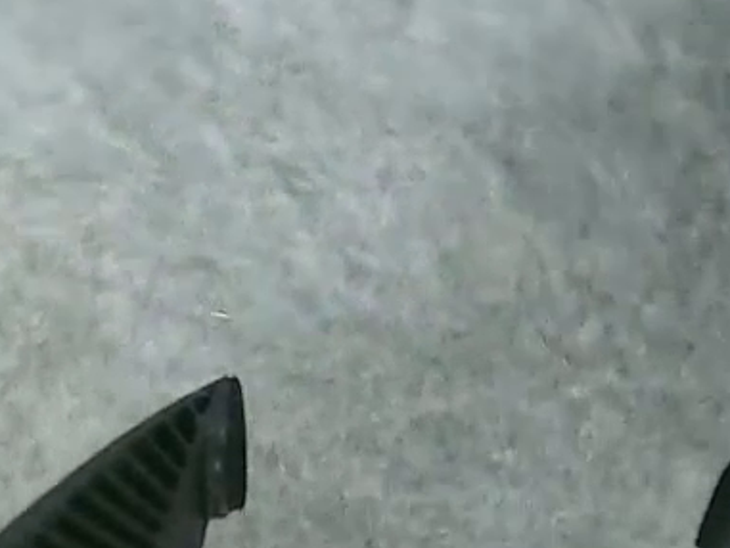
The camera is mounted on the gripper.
[request] What's the depth to pixel column 125, row 200? Measure in centimetres. Round it. Answer in JSON.
[reply] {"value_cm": 22}
[request] How far is pixel column 340, row 190 from pixel column 192, row 495? Measure in centimetres. Round it. Answer in JSON.
[reply] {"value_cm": 13}
[request] From where this photo was taken, how far away is pixel column 140, row 250? Measure in centimetres. Round it. Answer in JSON.
[reply] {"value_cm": 22}
